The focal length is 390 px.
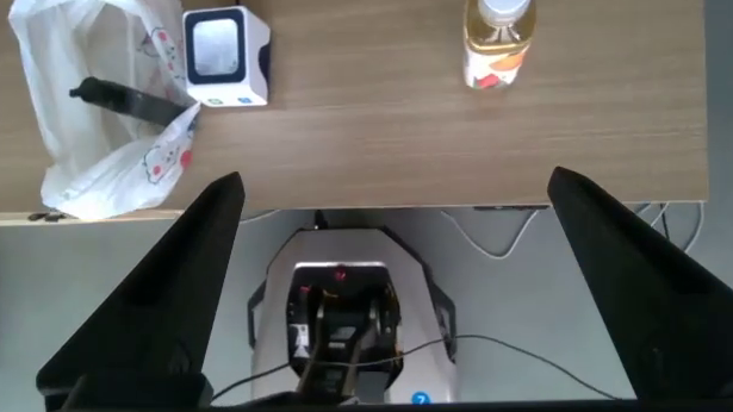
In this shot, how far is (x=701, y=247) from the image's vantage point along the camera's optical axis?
107.7 cm

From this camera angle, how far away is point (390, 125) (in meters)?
0.503

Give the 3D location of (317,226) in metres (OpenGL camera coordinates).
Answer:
(-0.152, -0.064, -1.209)

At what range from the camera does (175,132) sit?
1.719 feet

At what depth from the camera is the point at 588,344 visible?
1118 millimetres

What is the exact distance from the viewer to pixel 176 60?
1.736 feet

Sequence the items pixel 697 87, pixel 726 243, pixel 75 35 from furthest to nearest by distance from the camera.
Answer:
pixel 726 243, pixel 75 35, pixel 697 87

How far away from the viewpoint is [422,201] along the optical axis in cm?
49.3

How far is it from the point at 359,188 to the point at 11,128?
610 mm

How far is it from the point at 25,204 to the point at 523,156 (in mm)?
766

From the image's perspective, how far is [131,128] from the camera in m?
0.574

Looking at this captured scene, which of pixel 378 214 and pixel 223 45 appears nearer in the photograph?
pixel 223 45

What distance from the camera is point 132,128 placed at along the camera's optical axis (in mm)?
573

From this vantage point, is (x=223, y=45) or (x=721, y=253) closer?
(x=223, y=45)

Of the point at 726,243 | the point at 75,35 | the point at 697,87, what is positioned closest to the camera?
the point at 697,87

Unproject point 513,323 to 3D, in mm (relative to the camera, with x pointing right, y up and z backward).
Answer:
(433, -347, -1156)

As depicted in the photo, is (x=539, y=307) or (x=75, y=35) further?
(x=539, y=307)

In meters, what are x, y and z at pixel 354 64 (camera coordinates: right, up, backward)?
(-0.016, 0.187, -0.514)

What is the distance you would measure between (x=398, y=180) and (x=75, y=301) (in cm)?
155.9

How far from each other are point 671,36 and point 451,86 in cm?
25.0

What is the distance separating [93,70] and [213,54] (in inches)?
9.39

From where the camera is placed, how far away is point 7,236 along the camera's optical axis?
1.547 m

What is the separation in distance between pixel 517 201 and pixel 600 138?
0.119 metres
